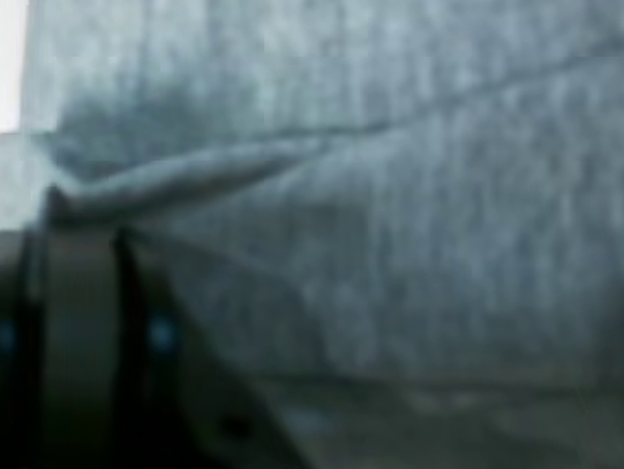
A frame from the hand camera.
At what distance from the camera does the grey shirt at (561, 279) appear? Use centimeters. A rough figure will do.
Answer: 15
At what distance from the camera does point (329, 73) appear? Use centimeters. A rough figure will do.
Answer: 15
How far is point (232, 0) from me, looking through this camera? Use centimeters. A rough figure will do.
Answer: 15
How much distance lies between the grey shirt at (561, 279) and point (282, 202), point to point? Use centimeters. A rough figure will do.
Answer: 4
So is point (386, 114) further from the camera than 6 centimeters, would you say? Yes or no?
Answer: yes
